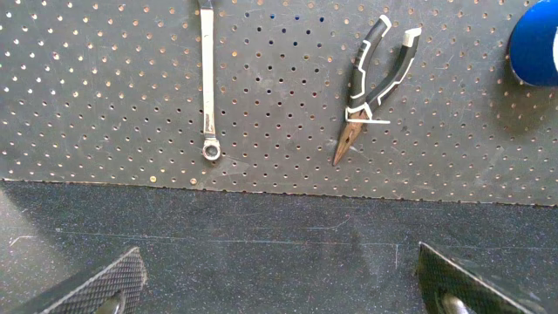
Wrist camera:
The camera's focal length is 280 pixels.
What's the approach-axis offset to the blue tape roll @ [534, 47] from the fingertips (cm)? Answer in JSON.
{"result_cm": 24.9}

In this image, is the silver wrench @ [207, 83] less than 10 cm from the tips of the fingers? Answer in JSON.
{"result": false}

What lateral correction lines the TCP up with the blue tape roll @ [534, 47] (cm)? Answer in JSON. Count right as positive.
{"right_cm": 24.7}

